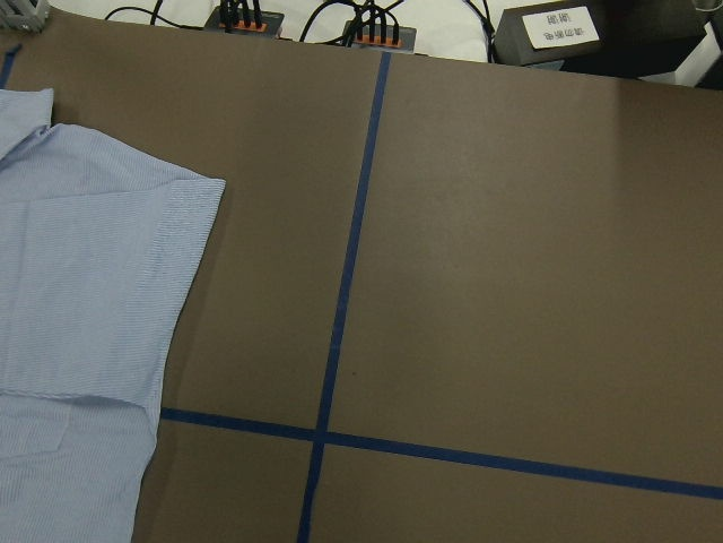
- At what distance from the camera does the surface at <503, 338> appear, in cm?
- roughly 47.3 centimeters
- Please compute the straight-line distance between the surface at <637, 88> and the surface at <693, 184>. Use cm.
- roughly 11.7 centimeters
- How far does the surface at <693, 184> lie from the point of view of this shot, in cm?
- roughly 51.6 centimeters
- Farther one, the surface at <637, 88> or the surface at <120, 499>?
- the surface at <637, 88>
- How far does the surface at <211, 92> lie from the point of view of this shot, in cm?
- roughly 54.8 centimeters
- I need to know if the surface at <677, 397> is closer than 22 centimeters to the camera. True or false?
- false
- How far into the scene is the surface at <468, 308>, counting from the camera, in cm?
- roughly 48.2 centimeters
